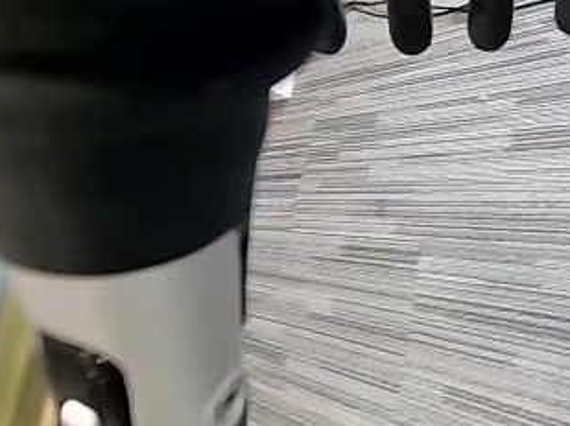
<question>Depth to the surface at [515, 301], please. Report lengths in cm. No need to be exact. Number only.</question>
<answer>70</answer>
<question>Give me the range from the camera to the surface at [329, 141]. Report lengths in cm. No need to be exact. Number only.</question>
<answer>106</answer>
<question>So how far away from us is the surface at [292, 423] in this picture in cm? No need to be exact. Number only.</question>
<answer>98</answer>
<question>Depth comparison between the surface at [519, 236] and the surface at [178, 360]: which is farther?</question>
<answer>surface at [519, 236]</answer>
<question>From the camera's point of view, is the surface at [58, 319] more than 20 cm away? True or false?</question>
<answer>False</answer>
